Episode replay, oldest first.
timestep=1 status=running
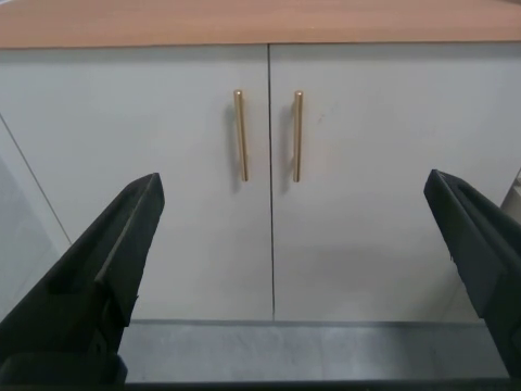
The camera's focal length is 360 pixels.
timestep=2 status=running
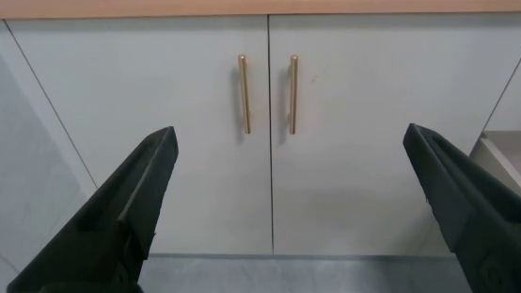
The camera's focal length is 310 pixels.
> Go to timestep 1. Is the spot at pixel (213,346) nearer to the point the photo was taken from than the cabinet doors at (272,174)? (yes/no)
No
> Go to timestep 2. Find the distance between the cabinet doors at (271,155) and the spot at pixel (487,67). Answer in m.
Somewhere around 0.404m.
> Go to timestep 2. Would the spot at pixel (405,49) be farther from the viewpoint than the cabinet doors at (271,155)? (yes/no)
No
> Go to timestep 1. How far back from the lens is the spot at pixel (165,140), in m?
0.530m or so.
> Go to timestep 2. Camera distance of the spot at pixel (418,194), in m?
It's roughly 0.680m from the lens.
